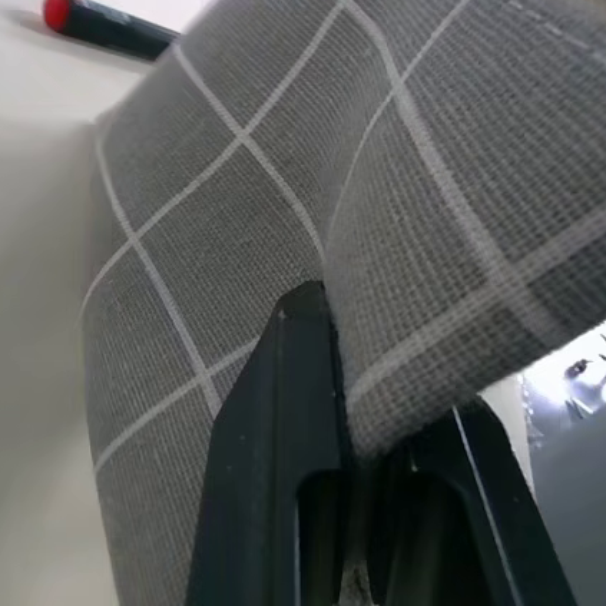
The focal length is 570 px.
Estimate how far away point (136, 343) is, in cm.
11.9
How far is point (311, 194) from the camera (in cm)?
10.6
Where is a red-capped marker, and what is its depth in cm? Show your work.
Position in the image: (111, 22)
Edge pixels: (100, 44), (113, 9)
Size in the image = √((113 - 100)² + (44 - 9)²) = 37 px
Actual size ≈ 1.9 cm
Distance from the camera = focal length · actual size / size in the image = 570 · 1.9 / 37 = 29.3 cm
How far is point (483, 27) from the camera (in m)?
0.076
